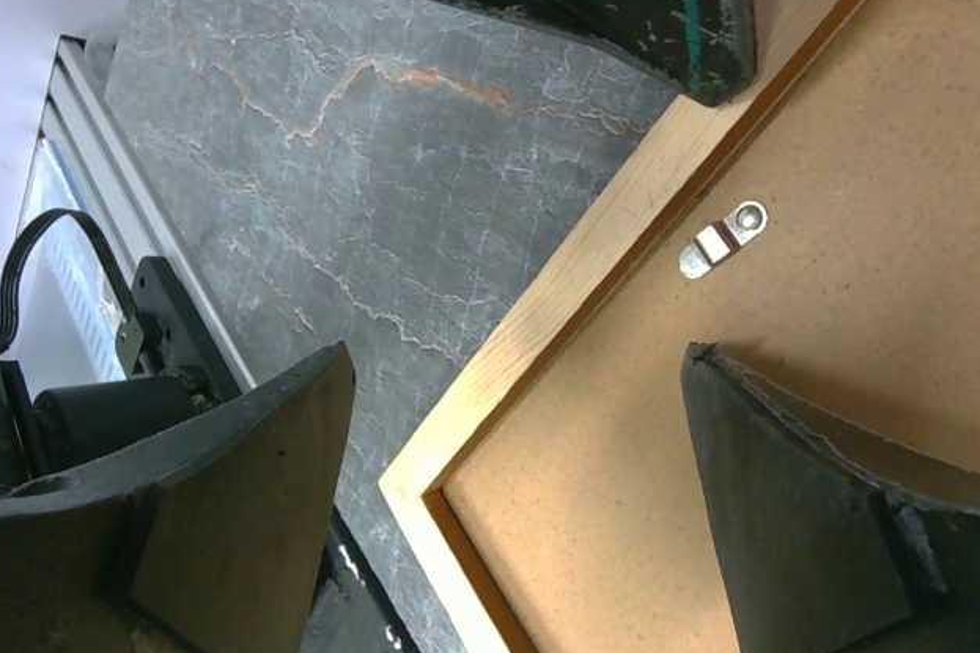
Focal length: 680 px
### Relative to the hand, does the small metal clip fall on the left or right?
Right

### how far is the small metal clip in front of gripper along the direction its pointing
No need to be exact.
Roughly 2 cm

